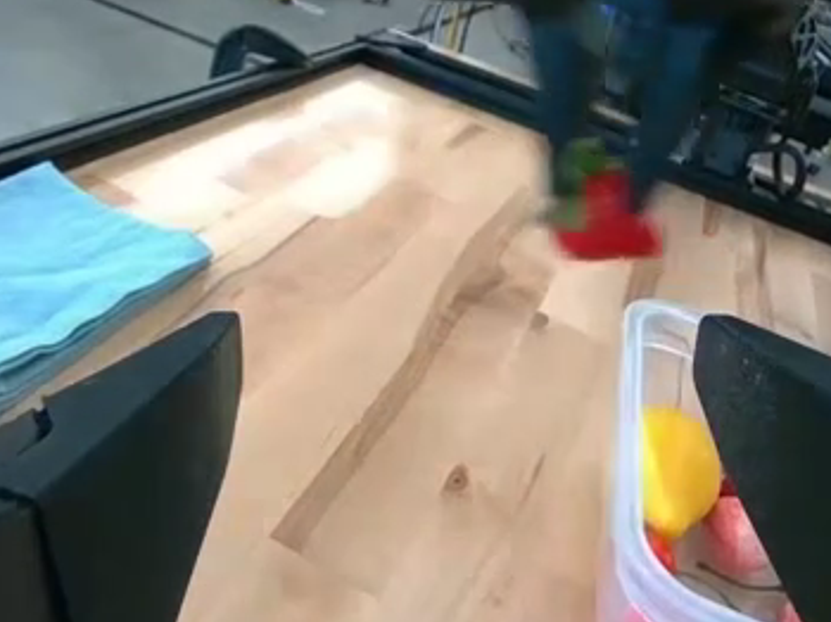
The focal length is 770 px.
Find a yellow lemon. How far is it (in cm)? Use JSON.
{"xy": [684, 473], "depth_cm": 30.0}
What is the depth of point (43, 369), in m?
0.301
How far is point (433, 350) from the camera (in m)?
0.395
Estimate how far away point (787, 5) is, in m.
0.217
